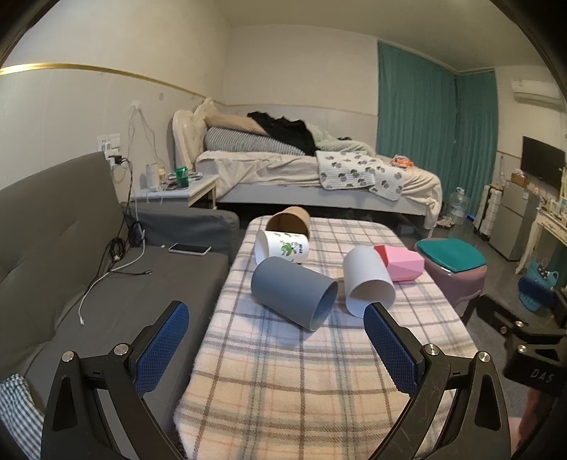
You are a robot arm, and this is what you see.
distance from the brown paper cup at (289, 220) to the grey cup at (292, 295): 0.212 metres
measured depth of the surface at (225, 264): 0.782 metres
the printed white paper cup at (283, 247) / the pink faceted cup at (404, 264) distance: 0.212 metres
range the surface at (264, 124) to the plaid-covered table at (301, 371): 1.789 metres
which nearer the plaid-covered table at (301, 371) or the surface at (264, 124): the plaid-covered table at (301, 371)
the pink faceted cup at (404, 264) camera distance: 0.326 metres
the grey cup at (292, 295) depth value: 0.251 metres
